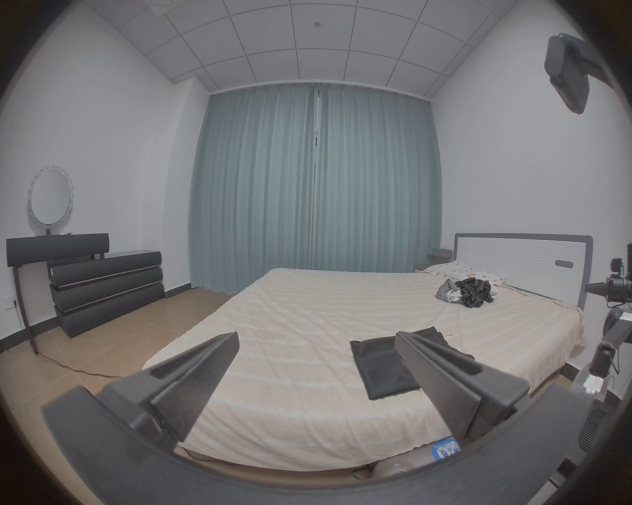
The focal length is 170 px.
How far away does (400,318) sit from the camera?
25.51 inches

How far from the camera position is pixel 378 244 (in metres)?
1.953

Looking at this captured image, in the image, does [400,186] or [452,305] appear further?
[400,186]

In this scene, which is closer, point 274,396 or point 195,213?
point 274,396

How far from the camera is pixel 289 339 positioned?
1.604 ft

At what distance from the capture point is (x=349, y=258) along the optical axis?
1976mm

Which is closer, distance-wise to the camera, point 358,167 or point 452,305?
point 452,305

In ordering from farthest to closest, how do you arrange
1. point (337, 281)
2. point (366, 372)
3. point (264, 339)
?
point (337, 281) > point (264, 339) > point (366, 372)

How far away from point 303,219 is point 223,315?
150.4 centimetres

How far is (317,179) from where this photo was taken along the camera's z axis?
74.48 inches

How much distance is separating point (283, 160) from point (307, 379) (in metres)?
2.114

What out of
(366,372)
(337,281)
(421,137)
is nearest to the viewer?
(366,372)

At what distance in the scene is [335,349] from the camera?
0.453 m

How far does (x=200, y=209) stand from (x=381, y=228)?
231.5 centimetres

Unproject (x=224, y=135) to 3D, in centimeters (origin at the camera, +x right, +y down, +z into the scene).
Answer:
(-121.3, -158.6, 185.0)

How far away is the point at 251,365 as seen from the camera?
35.8cm

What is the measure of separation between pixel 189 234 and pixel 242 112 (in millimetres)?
1829

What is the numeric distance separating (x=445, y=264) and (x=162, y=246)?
10.285 ft

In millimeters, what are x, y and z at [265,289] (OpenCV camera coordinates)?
(-297, 218, 987)

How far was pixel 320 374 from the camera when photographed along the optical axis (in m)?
0.349

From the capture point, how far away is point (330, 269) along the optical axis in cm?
199.3

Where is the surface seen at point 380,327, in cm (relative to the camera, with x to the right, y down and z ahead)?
(24.4, 27.8, 58.1)

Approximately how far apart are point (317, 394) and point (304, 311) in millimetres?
421
